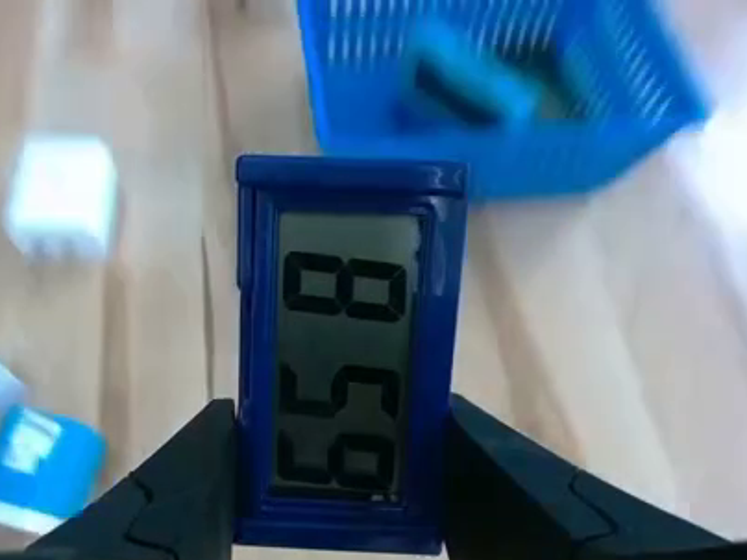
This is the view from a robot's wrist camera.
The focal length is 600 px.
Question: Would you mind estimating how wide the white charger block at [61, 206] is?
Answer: 44 millimeters

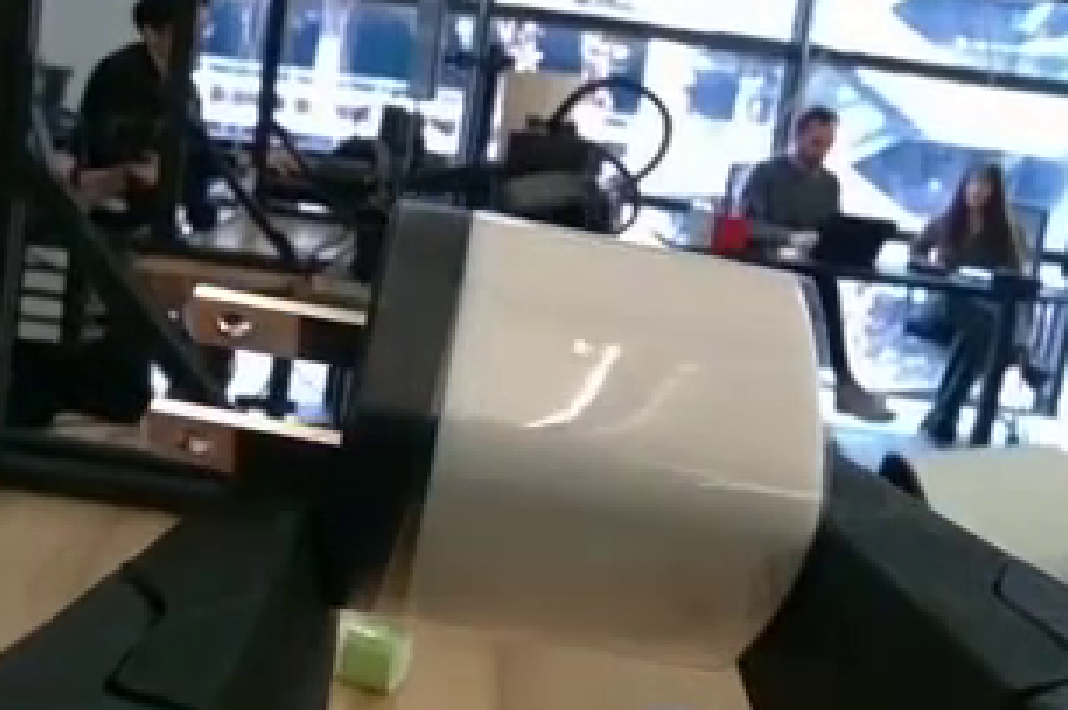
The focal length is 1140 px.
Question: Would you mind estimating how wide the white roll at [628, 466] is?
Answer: 29 millimeters

